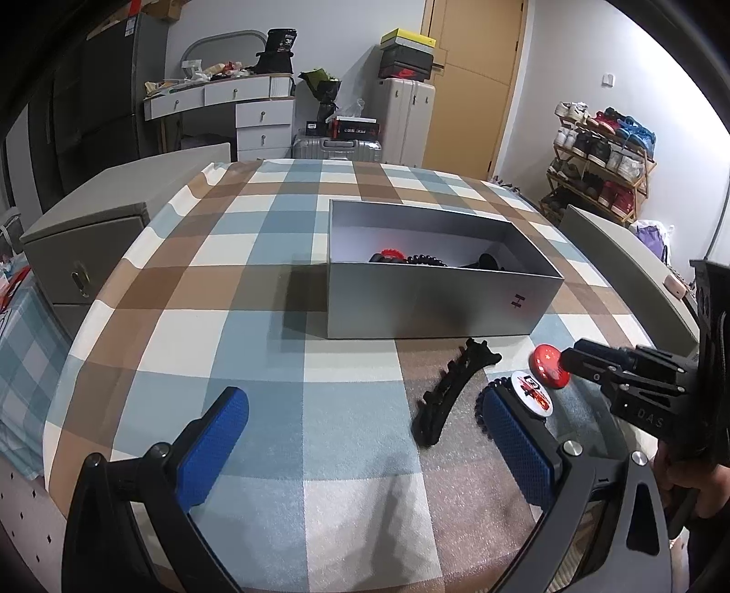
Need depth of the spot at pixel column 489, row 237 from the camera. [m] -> About 0.258 metres from the camera.
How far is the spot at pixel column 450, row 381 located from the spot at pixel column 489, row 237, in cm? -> 16.4 centimetres
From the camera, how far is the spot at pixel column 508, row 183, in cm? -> Roughly 207.0 centimetres.
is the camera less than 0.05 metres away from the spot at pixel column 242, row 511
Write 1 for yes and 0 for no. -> 0
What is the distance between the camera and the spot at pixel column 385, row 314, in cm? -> Looks like 18.4 centimetres.
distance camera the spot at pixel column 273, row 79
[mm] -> Around 1093 millimetres.
